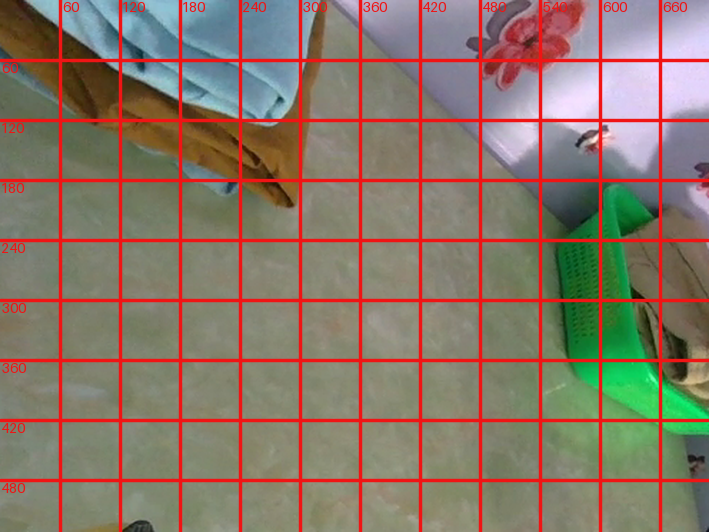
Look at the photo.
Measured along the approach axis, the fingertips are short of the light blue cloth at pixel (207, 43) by 25 cm.
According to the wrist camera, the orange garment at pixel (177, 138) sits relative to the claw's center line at 2 cm up.
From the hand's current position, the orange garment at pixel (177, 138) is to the left.
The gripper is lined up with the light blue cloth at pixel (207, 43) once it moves 12 cm to the left and 7 cm up.
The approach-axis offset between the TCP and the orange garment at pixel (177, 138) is 26 cm.
